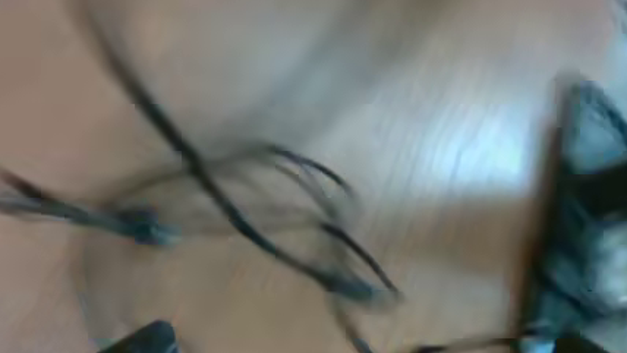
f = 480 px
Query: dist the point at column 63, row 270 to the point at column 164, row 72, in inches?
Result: about 5.5 inches
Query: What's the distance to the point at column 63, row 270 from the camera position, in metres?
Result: about 0.281 metres
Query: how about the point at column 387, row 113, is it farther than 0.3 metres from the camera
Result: yep
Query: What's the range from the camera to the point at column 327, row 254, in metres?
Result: about 0.338 metres
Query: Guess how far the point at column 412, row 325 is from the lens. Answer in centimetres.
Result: about 34.6 centimetres
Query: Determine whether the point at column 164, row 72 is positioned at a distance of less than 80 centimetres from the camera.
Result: yep
